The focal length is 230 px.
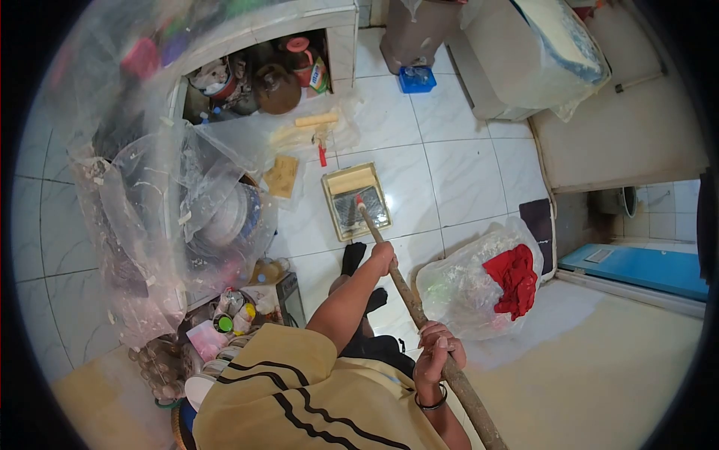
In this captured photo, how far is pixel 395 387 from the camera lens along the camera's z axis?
1.230ft

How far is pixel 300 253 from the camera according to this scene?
46.09 inches

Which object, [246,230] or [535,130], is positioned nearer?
[246,230]

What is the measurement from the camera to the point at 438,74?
119.6 centimetres

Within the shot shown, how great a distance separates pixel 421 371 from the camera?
0.941 feet

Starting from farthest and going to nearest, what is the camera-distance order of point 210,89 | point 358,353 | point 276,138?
point 276,138, point 210,89, point 358,353

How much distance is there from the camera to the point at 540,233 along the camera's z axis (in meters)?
1.238

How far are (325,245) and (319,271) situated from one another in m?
0.137

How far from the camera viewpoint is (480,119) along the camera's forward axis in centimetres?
121.6

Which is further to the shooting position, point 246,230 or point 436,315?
point 436,315

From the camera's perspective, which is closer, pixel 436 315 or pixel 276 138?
pixel 436 315

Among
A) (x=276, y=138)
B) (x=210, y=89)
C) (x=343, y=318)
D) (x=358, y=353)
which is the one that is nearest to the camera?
(x=343, y=318)

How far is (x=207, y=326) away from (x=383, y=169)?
3.777ft

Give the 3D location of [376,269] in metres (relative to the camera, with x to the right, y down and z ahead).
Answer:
(0.026, 0.096, 0.498)

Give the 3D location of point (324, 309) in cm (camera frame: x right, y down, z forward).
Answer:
(-6.9, 14.7, 38.1)

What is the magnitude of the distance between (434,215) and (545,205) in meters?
0.908

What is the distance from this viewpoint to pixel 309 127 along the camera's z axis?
45.61 inches

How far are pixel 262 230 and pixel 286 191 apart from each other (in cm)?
34.9

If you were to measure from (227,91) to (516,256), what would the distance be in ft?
4.975

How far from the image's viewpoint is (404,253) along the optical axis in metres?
1.211

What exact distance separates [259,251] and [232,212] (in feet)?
0.644

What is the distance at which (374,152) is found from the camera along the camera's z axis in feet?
3.969

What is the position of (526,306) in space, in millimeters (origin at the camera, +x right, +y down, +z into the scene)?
(678, 339, 743)
